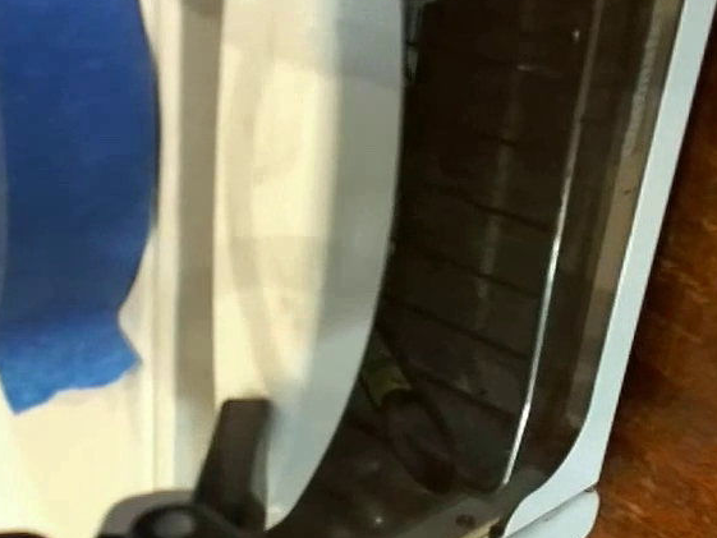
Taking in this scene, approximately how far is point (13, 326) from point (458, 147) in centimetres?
16.9

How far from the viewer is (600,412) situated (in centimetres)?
30.3

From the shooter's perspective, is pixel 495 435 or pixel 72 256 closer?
pixel 72 256

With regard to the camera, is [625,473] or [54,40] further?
[625,473]

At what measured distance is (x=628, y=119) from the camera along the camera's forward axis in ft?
0.855

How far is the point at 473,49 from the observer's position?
288mm

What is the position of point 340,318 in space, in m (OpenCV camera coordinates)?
(-0.003, 0.008, 0.147)

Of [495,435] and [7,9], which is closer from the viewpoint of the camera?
[7,9]

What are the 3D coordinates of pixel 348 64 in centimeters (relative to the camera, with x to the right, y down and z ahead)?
(-0.1, -2.8, 13.2)

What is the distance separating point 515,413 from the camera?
0.943 ft

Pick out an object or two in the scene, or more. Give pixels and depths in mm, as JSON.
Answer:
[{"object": "handle", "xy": [309, 123], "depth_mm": 133}]

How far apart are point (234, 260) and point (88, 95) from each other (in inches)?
1.32

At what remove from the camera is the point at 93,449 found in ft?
0.633

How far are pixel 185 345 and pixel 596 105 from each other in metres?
0.138

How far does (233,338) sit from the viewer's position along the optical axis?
15.5 cm

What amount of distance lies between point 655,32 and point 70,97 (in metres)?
0.171

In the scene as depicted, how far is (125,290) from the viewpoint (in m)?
0.169

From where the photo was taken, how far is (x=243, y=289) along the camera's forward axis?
0.149 metres
